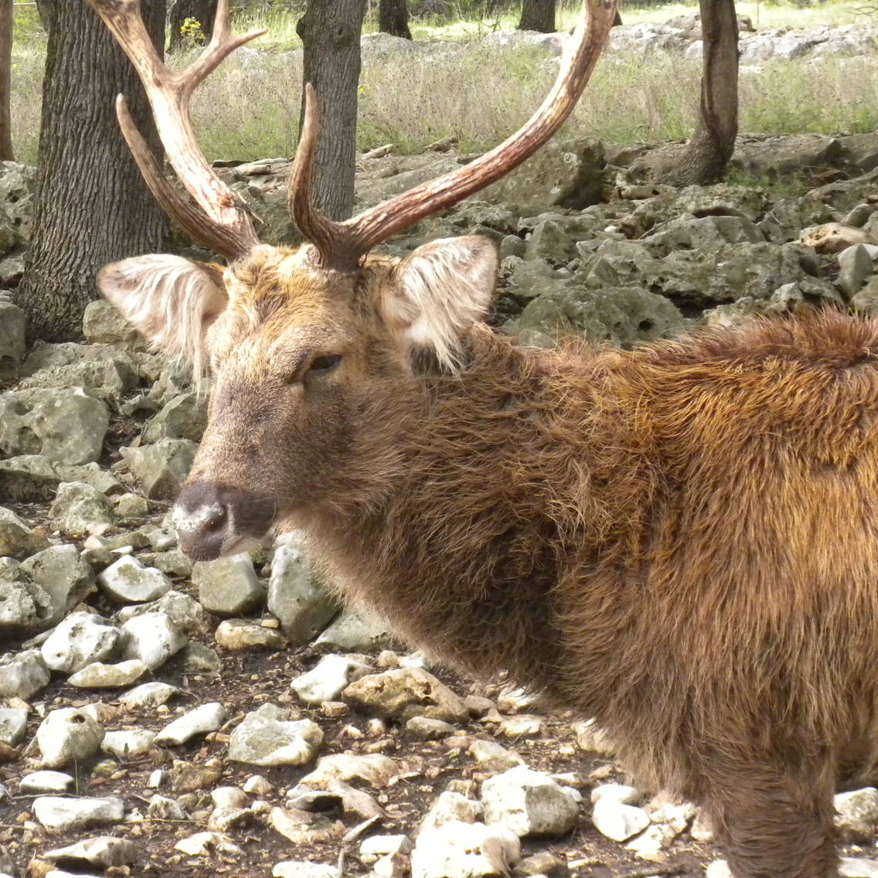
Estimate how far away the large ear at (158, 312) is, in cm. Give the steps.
Edges: (100, 292), (226, 292)
True size ≈ 16.1 cm
Apparent size = 226 - 100 = 126 px
Focal length ≈ 4240 px
Depth = focal length × true size / apparent size = 4240 × 16.1 / 126 = 541.8 cm
